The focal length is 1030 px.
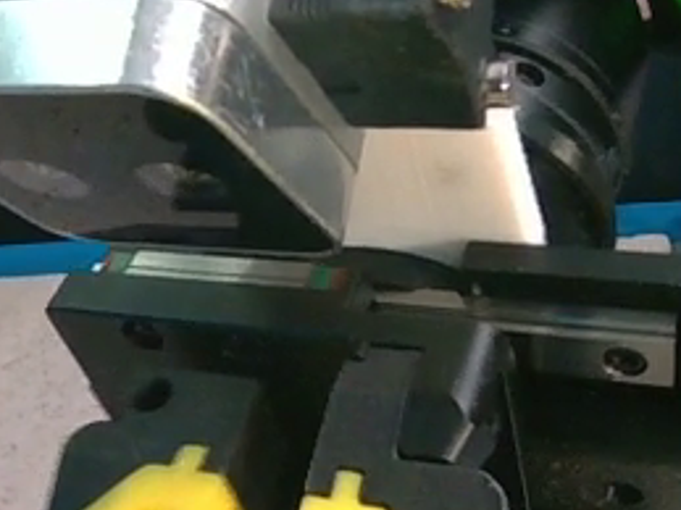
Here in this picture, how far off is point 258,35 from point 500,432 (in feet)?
0.23

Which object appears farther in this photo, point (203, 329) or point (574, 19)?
point (574, 19)

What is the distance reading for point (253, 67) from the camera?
94mm

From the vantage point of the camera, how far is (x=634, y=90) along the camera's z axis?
207mm

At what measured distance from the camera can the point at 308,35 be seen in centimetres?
9.6

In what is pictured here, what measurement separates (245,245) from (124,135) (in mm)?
28

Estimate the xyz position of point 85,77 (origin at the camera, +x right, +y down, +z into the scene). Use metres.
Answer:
(-0.022, -0.015, 0.089)

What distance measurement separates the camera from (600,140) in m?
0.19

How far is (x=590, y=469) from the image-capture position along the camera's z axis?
0.14 meters

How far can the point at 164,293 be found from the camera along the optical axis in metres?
0.15

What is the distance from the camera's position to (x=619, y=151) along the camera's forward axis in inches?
7.56

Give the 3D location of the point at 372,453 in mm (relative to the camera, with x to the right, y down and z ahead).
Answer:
(4, 24, 124)

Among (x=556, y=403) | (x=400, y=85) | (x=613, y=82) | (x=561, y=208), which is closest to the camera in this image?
(x=400, y=85)

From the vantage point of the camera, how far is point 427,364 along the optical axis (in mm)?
129

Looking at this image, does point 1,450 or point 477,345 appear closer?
point 477,345

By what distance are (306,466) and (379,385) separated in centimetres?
3.0

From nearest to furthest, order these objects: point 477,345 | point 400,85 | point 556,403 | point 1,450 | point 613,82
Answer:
1. point 400,85
2. point 477,345
3. point 556,403
4. point 613,82
5. point 1,450

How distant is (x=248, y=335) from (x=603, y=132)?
3.31 inches

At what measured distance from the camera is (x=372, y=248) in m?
0.15

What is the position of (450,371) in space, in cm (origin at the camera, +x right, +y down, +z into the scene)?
(1.4, 1.5, 12.7)

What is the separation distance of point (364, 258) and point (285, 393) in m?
0.02

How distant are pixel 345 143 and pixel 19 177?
0.04 meters
